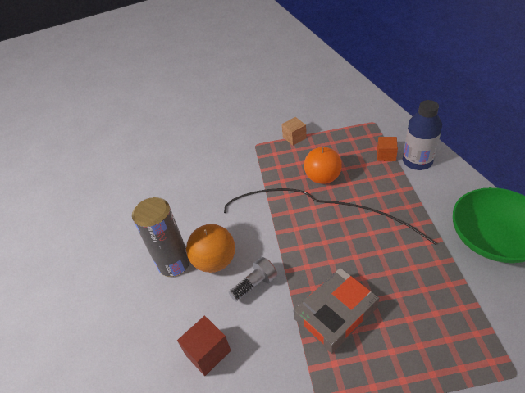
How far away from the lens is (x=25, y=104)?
107.4 centimetres

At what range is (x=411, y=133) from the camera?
747 mm

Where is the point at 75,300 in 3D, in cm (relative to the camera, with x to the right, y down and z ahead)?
(-28.7, 16.1, 67.8)

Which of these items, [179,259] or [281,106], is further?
[281,106]

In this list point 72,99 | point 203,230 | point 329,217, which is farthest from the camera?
point 72,99

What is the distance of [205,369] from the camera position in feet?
1.871

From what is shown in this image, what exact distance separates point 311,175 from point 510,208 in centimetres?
31.8

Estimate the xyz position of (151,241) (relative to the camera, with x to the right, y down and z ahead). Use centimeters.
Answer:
(-15.6, 6.3, 61.8)

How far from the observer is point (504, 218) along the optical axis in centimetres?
69.3

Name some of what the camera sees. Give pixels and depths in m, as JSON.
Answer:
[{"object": "bowl", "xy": [492, 223], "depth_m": 0.689}, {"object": "block", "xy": [204, 345], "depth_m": 0.558}]

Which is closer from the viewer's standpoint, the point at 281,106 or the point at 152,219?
the point at 152,219

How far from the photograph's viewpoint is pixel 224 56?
3.711 feet

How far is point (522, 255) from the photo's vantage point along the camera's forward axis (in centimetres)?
64.0

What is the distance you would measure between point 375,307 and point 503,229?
249 millimetres

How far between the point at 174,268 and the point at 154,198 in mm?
119

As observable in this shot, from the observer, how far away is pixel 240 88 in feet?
3.355

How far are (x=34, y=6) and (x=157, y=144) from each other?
2183 mm

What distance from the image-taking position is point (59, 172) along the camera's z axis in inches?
34.97
